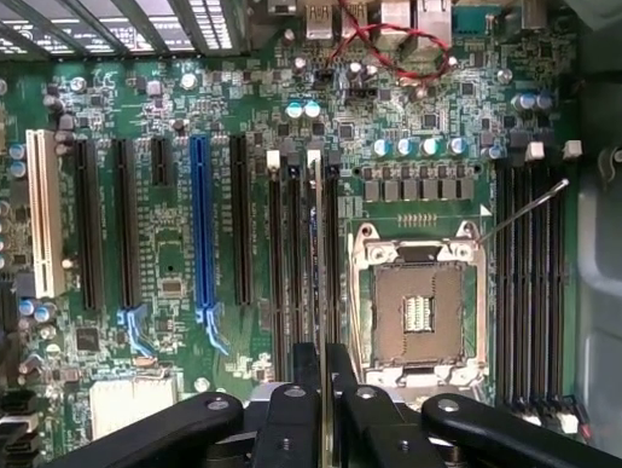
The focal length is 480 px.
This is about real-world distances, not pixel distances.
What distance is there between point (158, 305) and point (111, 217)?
5.4 cm

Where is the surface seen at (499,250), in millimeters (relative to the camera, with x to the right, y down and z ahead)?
(103, 9, 268)

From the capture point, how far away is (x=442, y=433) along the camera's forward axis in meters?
0.103

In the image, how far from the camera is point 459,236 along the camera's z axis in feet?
0.876

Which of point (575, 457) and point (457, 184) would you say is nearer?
point (575, 457)

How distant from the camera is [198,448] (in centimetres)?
9.6

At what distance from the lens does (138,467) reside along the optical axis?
83mm

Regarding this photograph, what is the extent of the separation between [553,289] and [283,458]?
236 millimetres

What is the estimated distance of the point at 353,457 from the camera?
0.103m

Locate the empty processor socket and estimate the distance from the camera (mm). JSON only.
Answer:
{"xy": [417, 304], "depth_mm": 268}

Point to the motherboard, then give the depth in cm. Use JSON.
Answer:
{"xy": [176, 292], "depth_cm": 25.7}

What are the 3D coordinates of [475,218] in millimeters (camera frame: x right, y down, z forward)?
(90, -9, 267)

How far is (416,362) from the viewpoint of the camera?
27.0 centimetres

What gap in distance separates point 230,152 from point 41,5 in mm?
105

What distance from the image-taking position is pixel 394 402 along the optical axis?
0.372ft

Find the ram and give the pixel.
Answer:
(323,449)

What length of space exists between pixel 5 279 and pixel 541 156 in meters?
0.291

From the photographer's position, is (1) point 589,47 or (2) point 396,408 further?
(1) point 589,47

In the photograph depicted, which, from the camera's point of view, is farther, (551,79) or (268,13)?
(551,79)

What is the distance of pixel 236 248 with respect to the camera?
25.4cm
